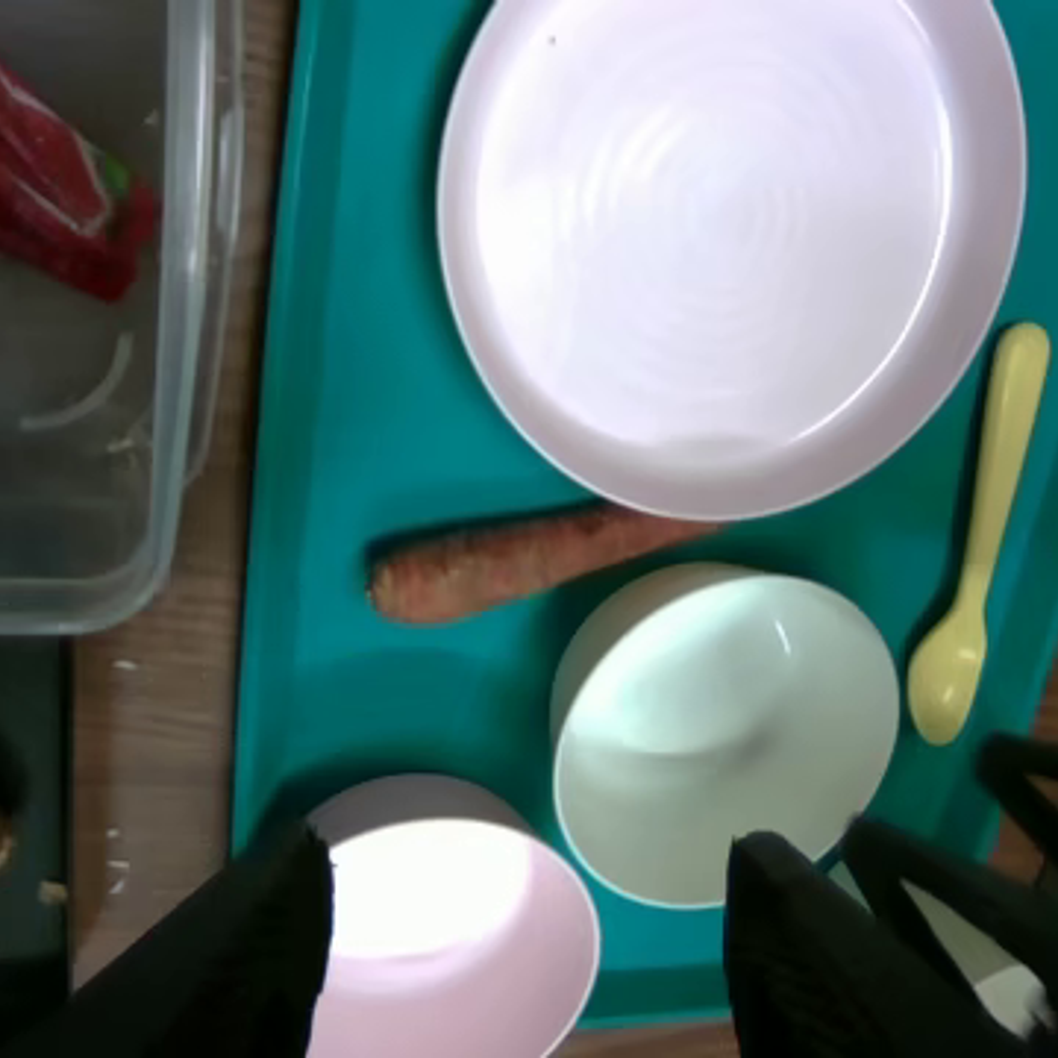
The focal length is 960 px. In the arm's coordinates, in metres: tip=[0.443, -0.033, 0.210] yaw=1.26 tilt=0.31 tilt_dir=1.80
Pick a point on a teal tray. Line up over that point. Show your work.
Teal tray: pixel (395, 456)
Going straight down, the gripper lands at: (346, 441)
Offset right in the image ≈ 0.015 m
Offset up in the image ≈ -0.006 m
Image right, in the arm's axes = (cos(yaw), sin(yaw)) = (cos(1.26), sin(1.26)) = (0.306, 0.952)
Image up, in the arm's axes = (-sin(yaw), cos(yaw)) = (-0.952, 0.306)
Move = offset right × image right + offset up × image up = 0.015 × (0.306, 0.952) + (-0.006) × (-0.952, 0.306) = (0.010, 0.012) m
Goal = tip + move = (0.443, -0.033) + (0.010, 0.012) = (0.453, -0.021) m
Length of the move = √(0.010² + 0.012²) = 0.016 m
Lined up before the move (within 0.02 m)? 0.016 < 0.02, so yes
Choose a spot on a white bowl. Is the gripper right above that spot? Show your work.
White bowl: pixel (727, 692)
Going straight down, the gripper lands at: (346, 441)
Offset right in the image ≈ 0.129 m
Offset up in the image ≈ -0.093 m
Image right, in the arm's axes = (cos(yaw), sin(yaw)) = (cos(1.26), sin(1.26)) = (0.306, 0.952)
Image up, in the arm's axes = (-sin(yaw), cos(yaw)) = (-0.952, 0.306)
Move = offset right × image right + offset up × image up = 0.129 × (0.306, 0.952) + (-0.093) × (-0.952, 0.306) = (0.128, 0.094) m
Goal = tip + move = (0.443, -0.033) + (0.128, 0.094) = (0.571, 0.061) m
Length of the move = √(0.128² + 0.094²) = 0.159 m
Lined up (within 0.02 m)? 0.159 ≥ 0.02, so no
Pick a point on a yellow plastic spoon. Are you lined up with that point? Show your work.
Yellow plastic spoon: pixel (944, 671)
Going straight down, the gripper lands at: (346, 441)
Offset right in the image ≈ 0.220 m
Offset up in the image ≈ -0.095 m
Image right, in the arm's axes = (cos(yaw), sin(yaw)) = (cos(1.26), sin(1.26)) = (0.306, 0.952)
Image up, in the arm's axes = (-sin(yaw), cos(yaw)) = (-0.952, 0.306)
Move = offset right × image right + offset up × image up = 0.220 × (0.306, 0.952) + (-0.095) × (-0.952, 0.306) = (0.158, 0.180) m
Goal = tip + move = (0.443, -0.033) + (0.158, 0.180) = (0.601, 0.147) m
Length of the move = √(0.158² + 0.180²) = 0.240 m
Lined up (within 0.02 m)? 0.240 ≥ 0.02, so no
